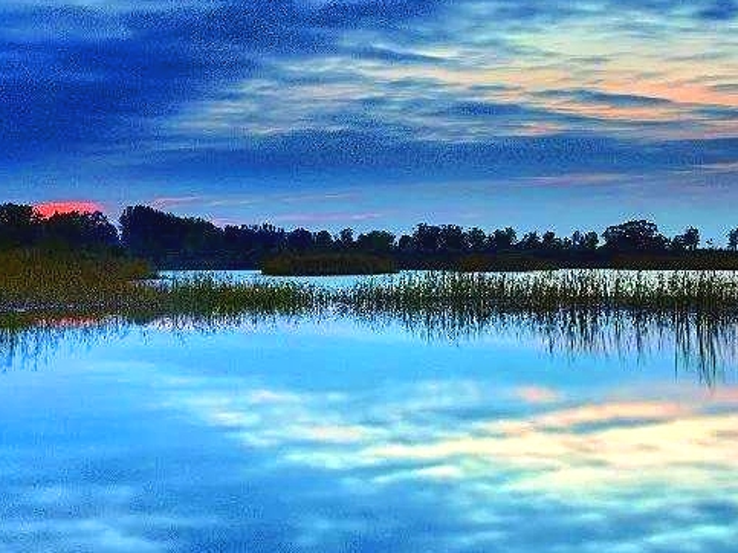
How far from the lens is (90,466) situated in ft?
22.8

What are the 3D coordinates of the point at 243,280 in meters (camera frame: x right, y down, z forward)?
(-3.15, 0.10, 28.80)

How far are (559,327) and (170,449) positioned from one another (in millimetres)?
11754

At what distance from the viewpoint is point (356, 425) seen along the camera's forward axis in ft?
28.4

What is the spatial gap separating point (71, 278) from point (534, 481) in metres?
18.6

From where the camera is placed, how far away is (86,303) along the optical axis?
2331cm

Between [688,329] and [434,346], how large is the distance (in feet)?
15.2

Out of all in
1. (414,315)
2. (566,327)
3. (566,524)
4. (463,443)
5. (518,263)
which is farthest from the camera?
(518,263)

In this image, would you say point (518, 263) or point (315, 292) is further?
point (518, 263)

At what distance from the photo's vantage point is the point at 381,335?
57.0ft

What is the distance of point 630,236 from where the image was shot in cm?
5656

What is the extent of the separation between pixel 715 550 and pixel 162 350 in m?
10.7

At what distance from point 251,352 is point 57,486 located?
27.6ft

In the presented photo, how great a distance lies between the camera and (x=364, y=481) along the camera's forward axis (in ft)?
21.4

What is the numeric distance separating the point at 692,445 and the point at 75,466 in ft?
13.4

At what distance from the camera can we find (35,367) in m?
12.6

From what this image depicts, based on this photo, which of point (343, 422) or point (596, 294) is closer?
point (343, 422)

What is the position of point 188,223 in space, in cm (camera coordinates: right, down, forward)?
(-1048, -306, 6661)

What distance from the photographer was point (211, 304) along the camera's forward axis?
78.0ft

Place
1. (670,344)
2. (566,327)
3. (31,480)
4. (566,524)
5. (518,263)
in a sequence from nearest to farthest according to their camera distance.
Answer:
1. (566,524)
2. (31,480)
3. (670,344)
4. (566,327)
5. (518,263)

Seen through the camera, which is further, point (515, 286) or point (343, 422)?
point (515, 286)

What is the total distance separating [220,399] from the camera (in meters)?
10.2

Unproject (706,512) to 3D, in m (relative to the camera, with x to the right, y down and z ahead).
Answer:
(1.69, 1.18, 5.79)
